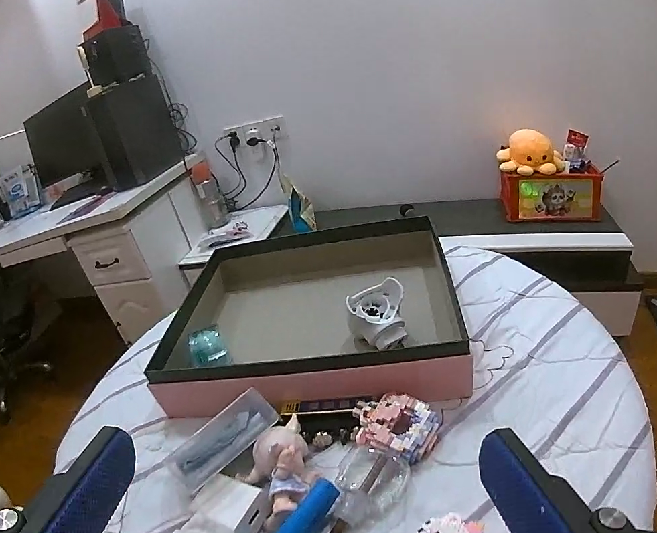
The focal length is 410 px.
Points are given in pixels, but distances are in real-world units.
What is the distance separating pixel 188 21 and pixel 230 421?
1.510 meters

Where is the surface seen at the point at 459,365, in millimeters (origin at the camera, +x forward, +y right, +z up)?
(296, 100, -73)

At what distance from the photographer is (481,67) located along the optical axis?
1.181m

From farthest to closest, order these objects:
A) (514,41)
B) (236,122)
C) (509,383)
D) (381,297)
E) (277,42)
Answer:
(236,122) > (277,42) > (514,41) > (381,297) > (509,383)

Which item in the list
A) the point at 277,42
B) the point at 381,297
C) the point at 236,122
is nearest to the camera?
the point at 381,297

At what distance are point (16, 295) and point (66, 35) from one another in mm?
1279

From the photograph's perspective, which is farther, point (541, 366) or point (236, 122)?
point (236, 122)

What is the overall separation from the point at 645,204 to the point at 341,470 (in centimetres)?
158.8

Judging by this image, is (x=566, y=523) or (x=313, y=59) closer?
(x=566, y=523)

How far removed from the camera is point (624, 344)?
3.762 feet

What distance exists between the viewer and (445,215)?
1335 millimetres

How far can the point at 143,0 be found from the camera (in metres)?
1.249

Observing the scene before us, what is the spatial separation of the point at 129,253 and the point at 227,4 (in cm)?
94.2

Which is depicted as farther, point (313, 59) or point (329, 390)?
point (313, 59)

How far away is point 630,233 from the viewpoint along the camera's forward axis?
1291 millimetres

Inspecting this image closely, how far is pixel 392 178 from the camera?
4.769 feet

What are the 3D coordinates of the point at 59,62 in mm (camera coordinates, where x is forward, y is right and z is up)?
(1452, -1213, 1001)

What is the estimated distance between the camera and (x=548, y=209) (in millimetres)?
1151

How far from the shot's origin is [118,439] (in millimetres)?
89

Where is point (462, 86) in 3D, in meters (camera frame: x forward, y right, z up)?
(1.231, 0.444, 0.605)

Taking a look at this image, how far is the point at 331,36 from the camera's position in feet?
4.066

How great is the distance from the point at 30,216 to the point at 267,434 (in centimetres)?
210.6

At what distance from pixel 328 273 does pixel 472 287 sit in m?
0.180
